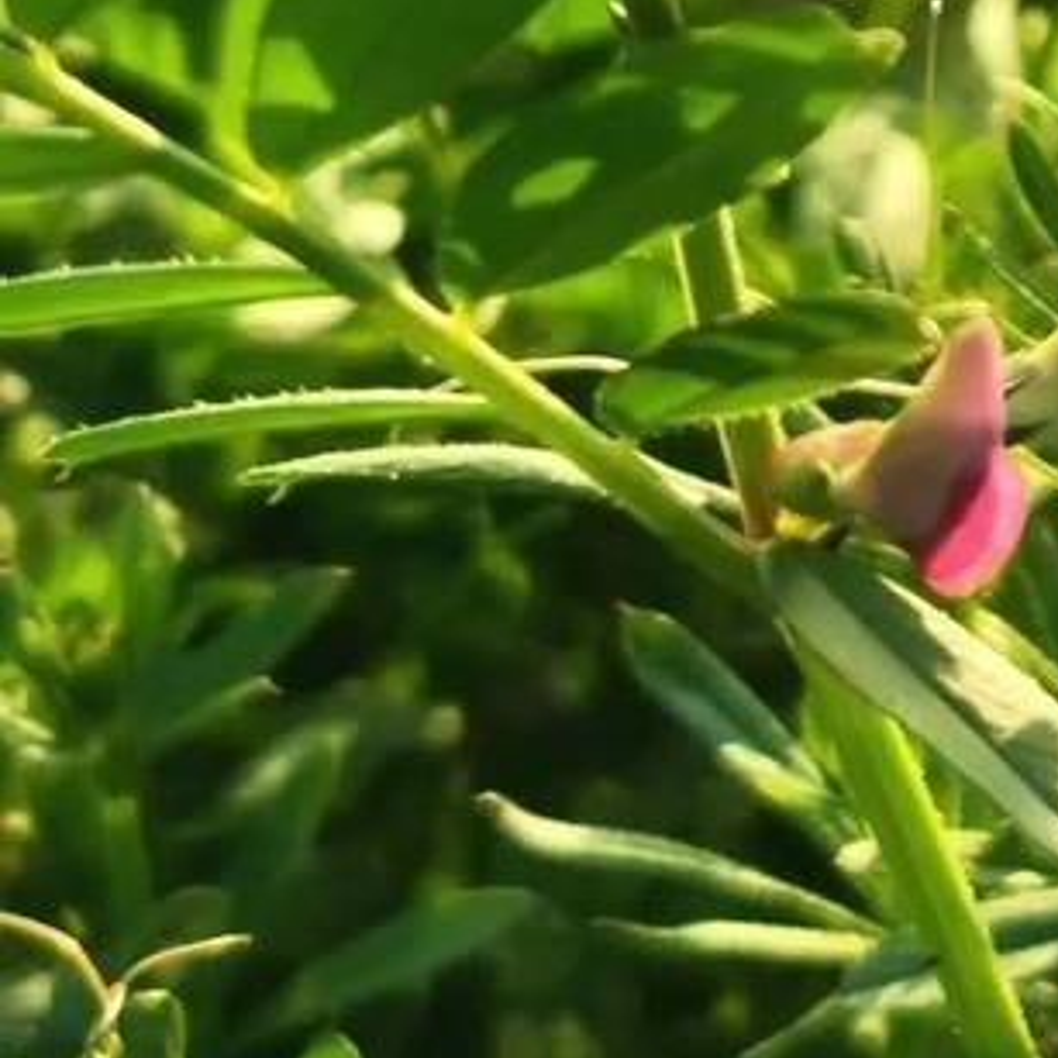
What is the real-world size of the backlit leaf seen at (646, 146) at its longest, in centimetres? Round it. Return JSON. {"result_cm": 2}
